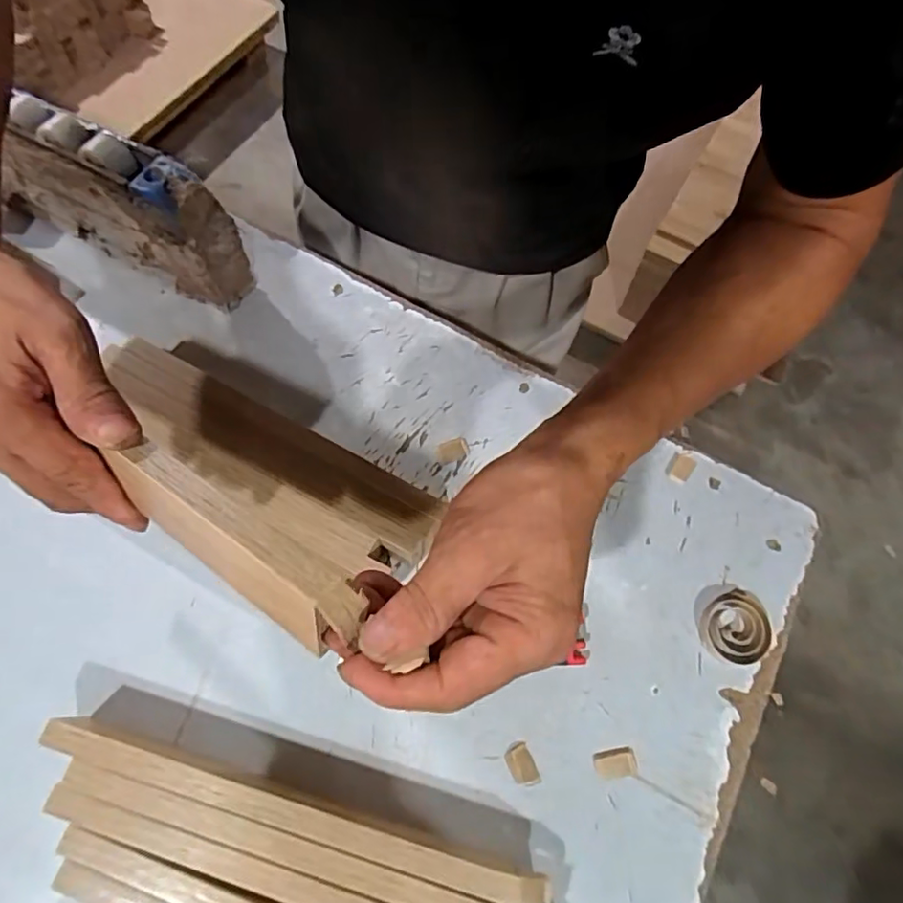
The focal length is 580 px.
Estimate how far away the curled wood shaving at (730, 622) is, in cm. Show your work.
Edges: (736, 587), (736, 664)
Physical size ≈ 5.8 cm
Apparent size = 664 - 587 = 77 px
Depth = focal length * physical size / apparent size = 580 * 5.8 / 77 = 43.7 cm
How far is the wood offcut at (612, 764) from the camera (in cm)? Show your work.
Edges: (593, 762), (636, 762)
Physical size ≈ 3.1 cm
Apparent size = 636 - 593 = 43 px
Depth = focal length * physical size / apparent size = 580 * 3.1 / 43 = 41.8 cm
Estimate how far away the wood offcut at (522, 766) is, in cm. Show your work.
Edges: (513, 743), (532, 785)
Physical size ≈ 3.2 cm
Apparent size = sqrt((532 - 513)^2 + (785 - 743)^2) = 46 px
Depth = focal length * physical size / apparent size = 580 * 3.2 / 46 = 40.3 cm
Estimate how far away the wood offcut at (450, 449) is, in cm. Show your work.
Edges: (436, 456), (468, 447)
Physical size ≈ 2.8 cm
Apparent size = sqrt((468 - 436)^2 + (456 - 447)^2) = 33 px
Depth = focal length * physical size / apparent size = 580 * 2.8 / 33 = 49.2 cm
